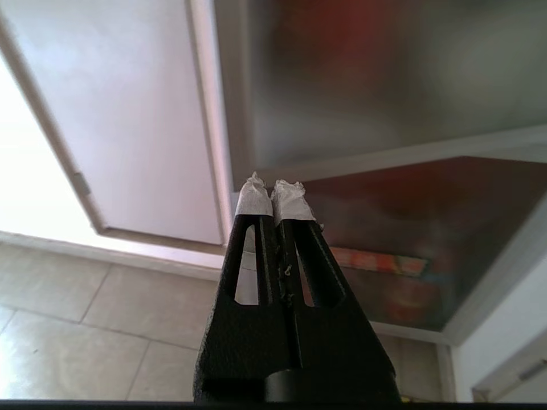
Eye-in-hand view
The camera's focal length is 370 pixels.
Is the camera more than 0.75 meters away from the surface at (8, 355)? Yes
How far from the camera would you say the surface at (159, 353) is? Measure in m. 1.29 meters
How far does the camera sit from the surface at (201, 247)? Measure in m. 1.39 meters
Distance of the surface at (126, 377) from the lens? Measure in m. 1.23 meters
